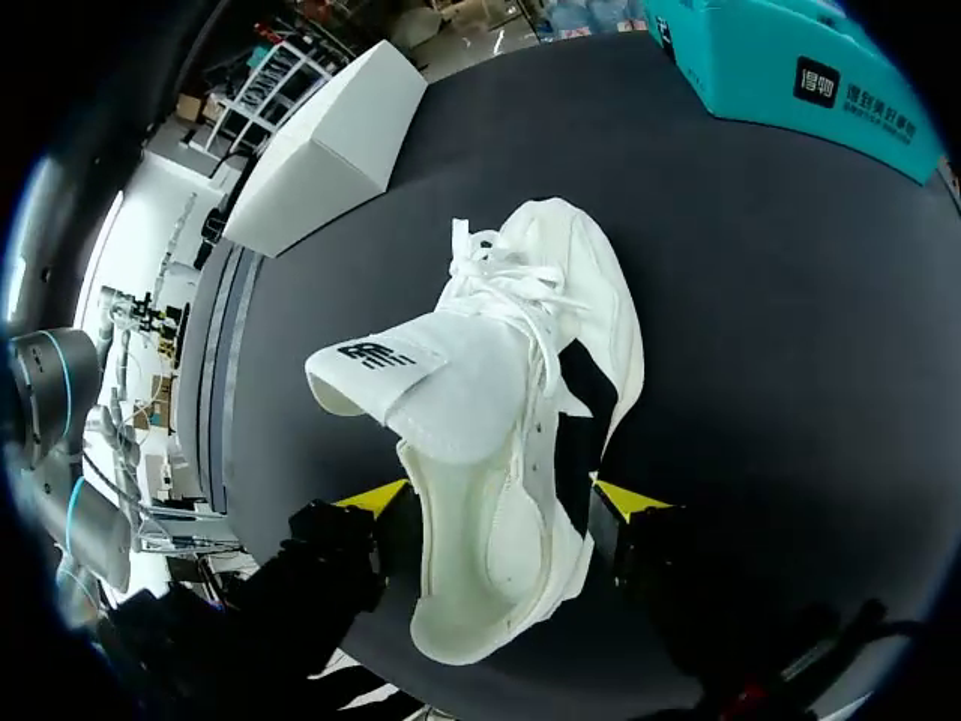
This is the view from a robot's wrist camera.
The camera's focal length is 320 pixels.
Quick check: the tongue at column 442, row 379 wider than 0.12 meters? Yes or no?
no

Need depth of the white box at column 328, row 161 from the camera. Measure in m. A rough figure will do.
Maybe 0.28 meters.

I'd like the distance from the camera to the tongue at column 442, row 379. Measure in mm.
Estimated at 90 millimeters.

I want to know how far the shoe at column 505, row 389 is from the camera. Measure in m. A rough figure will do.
Its depth is about 0.10 meters.

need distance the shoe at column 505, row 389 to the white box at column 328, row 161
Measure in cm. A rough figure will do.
roughly 38 centimeters

